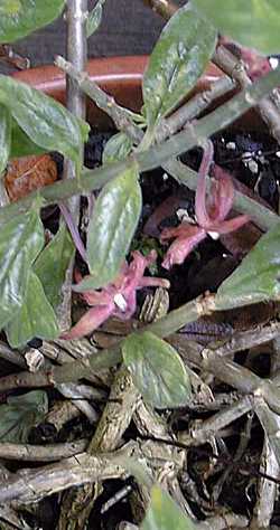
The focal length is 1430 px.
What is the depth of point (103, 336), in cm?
83.3
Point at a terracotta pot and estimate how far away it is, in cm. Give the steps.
Pixel: (108, 78)
Edges: (14, 76), (220, 74)
Size in pixels = sqrt((220 - 14)^2 + (76 - 74)^2) = 206 px
Physical size: about 13.2 cm
Distance = focal length * physical size / size in pixels = 1430 * 13.2 / 206 = 91.6 cm
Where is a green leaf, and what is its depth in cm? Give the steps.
Pixel: (112, 228)
Edges: (94, 287), (131, 167)
Size in pixels = sqrt((131 - 94)^2 + (287 - 167)^2) = 126 px
Physical size: about 5.3 cm
Distance = focal length * physical size / size in pixels = 1430 * 5.3 / 126 = 60.2 cm
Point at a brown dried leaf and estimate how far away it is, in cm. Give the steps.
Pixel: (29, 174)
Edges: (6, 187), (54, 162)
Size in pixels = sqrt((54 - 6)^2 + (187 - 162)^2) = 54 px
Physical size: about 3.6 cm
Distance = focal length * physical size / size in pixels = 1430 * 3.6 / 54 = 95.3 cm
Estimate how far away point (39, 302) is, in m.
0.671
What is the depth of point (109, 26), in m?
1.144
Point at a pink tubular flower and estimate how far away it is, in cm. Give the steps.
Pixel: (204, 214)
Edges: (169, 267), (226, 173)
Size in pixels = sqrt((226 - 169)^2 + (267 - 173)^2) = 110 px
Physical size: about 5.4 cm
Distance = focal length * physical size / size in pixels = 1430 * 5.4 / 110 = 70.2 cm
